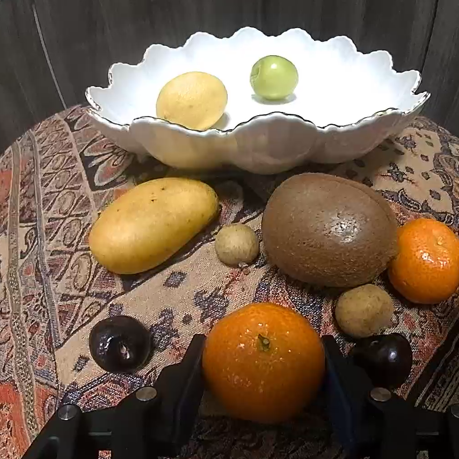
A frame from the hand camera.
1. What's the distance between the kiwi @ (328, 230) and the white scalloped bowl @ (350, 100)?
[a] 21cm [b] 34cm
[a]
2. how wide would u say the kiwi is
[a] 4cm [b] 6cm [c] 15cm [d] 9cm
[b]
